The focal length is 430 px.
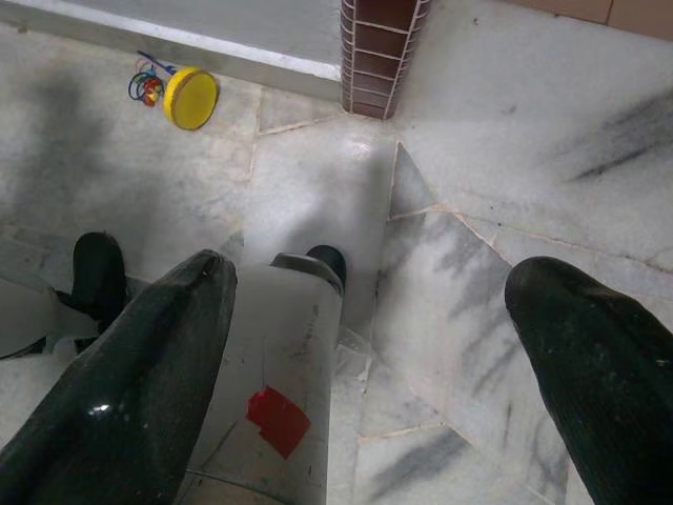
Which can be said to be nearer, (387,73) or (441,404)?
(387,73)

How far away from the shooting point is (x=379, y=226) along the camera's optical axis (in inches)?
24.48

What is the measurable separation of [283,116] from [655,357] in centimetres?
61.1

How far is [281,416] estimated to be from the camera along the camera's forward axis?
113 millimetres

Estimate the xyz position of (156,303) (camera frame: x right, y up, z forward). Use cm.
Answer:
(-2.9, -0.9, 6.9)

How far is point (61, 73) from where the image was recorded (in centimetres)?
63.2

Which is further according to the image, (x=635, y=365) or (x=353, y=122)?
(x=353, y=122)

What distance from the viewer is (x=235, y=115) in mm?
624

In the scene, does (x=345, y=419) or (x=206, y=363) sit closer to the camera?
(x=206, y=363)

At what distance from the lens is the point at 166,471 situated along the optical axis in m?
0.07

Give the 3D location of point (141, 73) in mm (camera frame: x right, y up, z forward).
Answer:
(-283, 254, 618)

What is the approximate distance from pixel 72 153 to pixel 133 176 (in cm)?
9.9

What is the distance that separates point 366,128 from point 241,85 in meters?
0.19

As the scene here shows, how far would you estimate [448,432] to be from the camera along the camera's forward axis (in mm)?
623

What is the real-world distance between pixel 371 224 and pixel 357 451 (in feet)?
1.09

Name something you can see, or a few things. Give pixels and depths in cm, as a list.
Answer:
- marble floor [494, 158]: 61.4 cm

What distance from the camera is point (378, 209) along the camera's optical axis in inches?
24.46

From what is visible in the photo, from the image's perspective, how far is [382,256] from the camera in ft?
2.04
